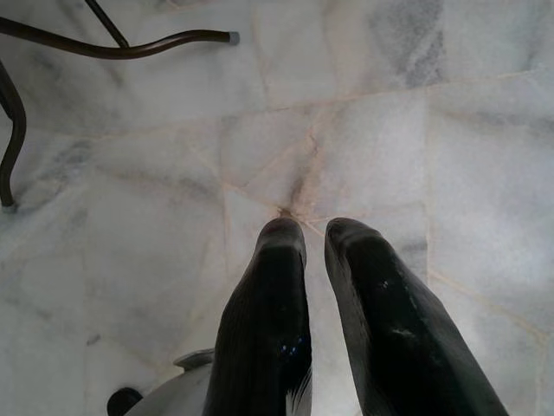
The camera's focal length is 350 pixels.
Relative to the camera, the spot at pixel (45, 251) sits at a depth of 78.8 centimetres.
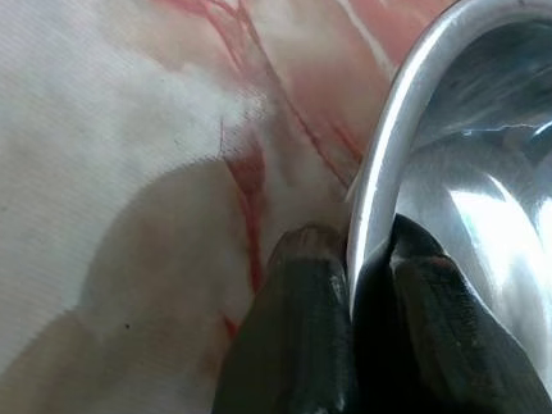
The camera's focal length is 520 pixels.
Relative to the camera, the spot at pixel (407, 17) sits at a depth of 23.4 centimetres.
